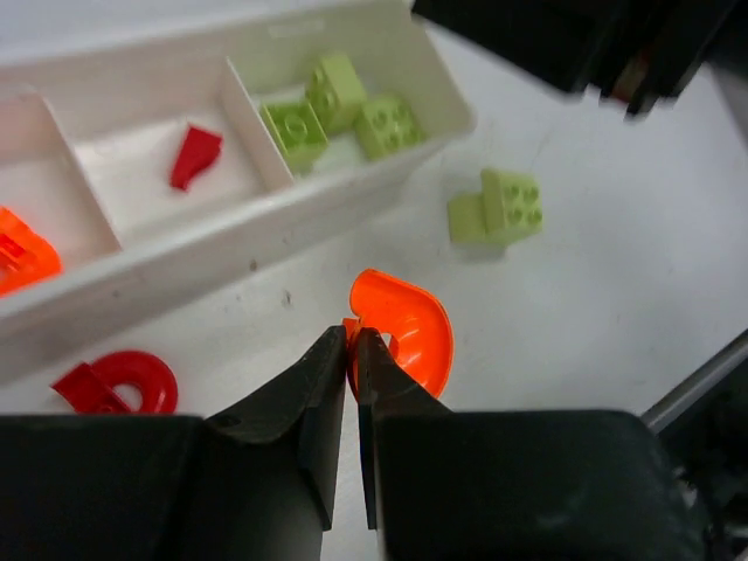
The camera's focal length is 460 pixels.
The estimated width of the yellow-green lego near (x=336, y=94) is 3.3 centimeters.
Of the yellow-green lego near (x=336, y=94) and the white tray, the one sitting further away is the yellow-green lego.
